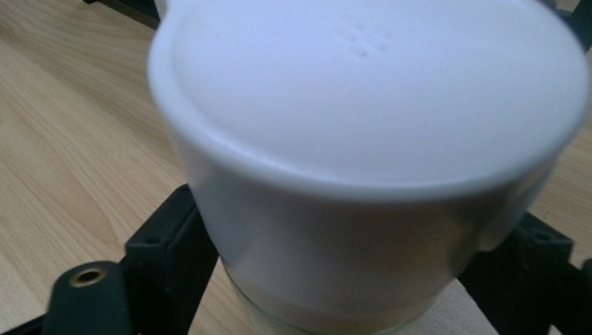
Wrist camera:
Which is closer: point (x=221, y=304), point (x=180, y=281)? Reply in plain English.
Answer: Of point (x=221, y=304) and point (x=180, y=281), the lower depth value goes to point (x=180, y=281).
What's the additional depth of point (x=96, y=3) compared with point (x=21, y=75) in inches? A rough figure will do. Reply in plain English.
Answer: Taking point (x=21, y=75) as the reference, point (x=96, y=3) is farther away by 3 inches.
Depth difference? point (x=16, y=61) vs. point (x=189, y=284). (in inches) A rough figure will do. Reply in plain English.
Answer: Measured from the camera, point (x=16, y=61) sits behind point (x=189, y=284) by 8 inches.
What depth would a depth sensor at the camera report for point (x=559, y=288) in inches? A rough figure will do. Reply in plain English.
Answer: The z-distance from the camera to point (x=559, y=288) is 3 inches.
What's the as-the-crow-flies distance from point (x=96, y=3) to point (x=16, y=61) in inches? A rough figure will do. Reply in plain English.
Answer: Taking depth into account, point (x=96, y=3) and point (x=16, y=61) are 4 inches apart.
